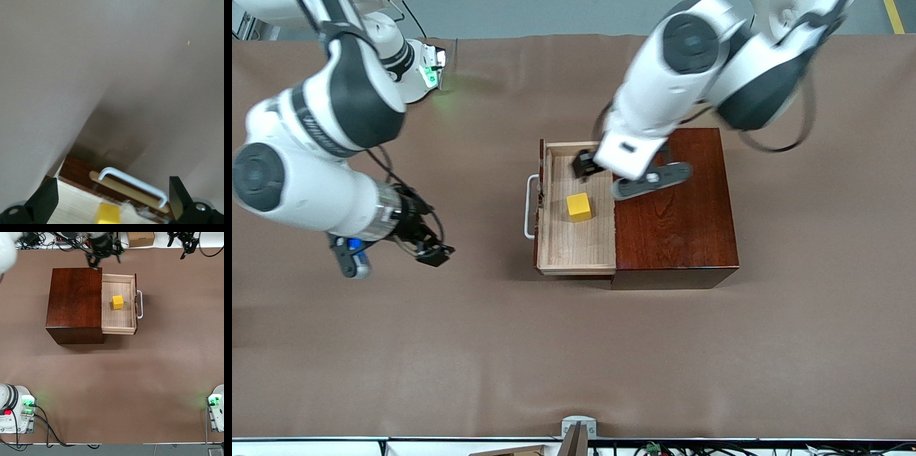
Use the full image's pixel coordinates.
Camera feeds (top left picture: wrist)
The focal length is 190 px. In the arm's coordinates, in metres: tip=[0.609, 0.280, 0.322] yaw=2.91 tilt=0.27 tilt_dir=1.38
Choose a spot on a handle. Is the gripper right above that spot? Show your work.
Handle: at (135, 180)
Spot straight below the gripper: (119, 86)
Gap right in the image ≈ 0.033 m
Gap up in the image ≈ -0.175 m
Image right, in the arm's axes = (cos(yaw), sin(yaw)) = (cos(2.91), sin(2.91)) = (-0.973, 0.230)
Image up, in the arm's axes = (-sin(yaw), cos(yaw)) = (-0.230, -0.973)
Move = gap right × image right + gap up × image up = 0.033 × (-0.973, 0.230) + (-0.175) × (-0.230, -0.973) = (0.008, 0.178) m
New position = tip + move = (0.609, 0.280) + (0.008, 0.178) = (0.617, 0.458) m
Distance to move = √(0.008² + 0.178²) = 0.178 m
Lined up (within 0.02 m)? 0.178 ≥ 0.02, so no
